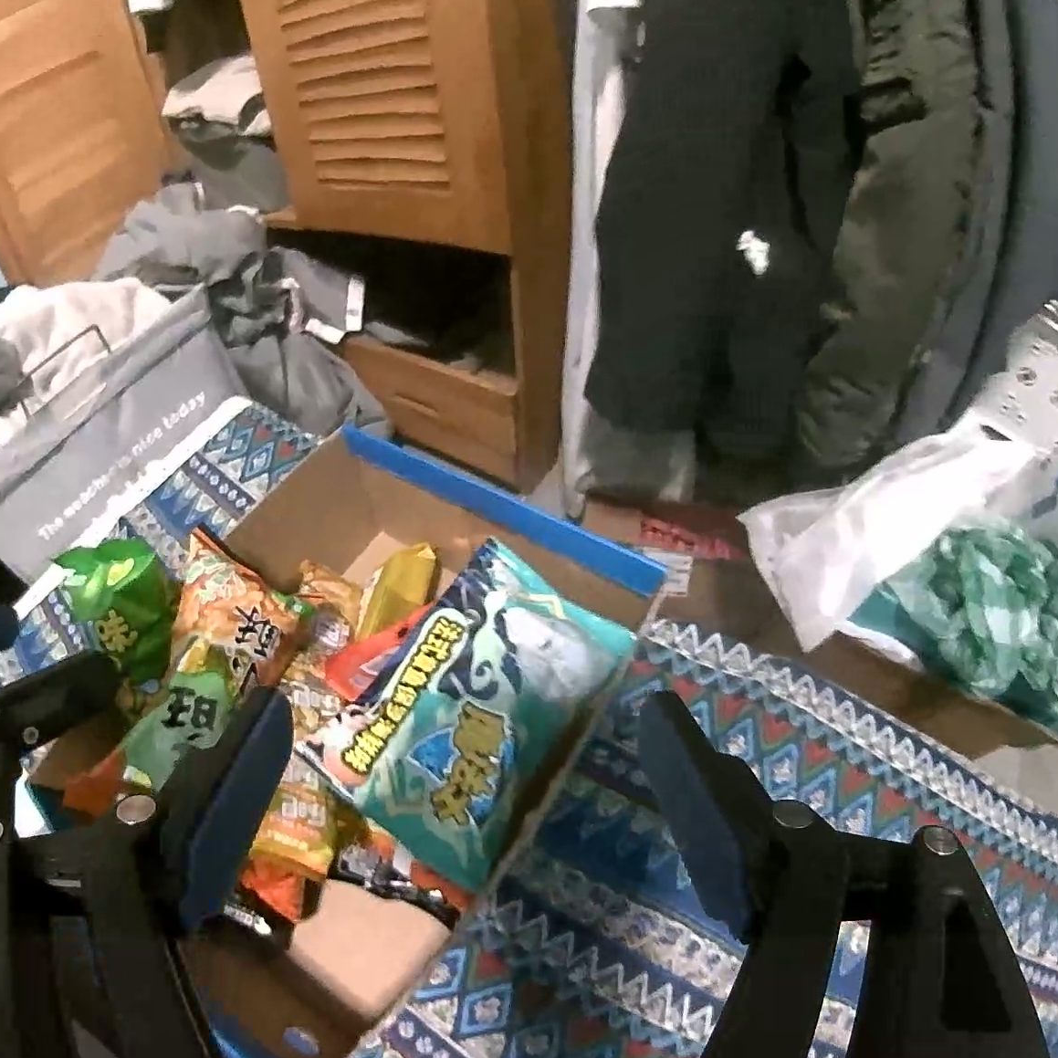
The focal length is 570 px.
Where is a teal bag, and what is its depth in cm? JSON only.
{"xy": [497, 704], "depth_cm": 24.7}
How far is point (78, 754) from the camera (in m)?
0.26
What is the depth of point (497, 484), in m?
0.94
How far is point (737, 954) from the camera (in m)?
0.23
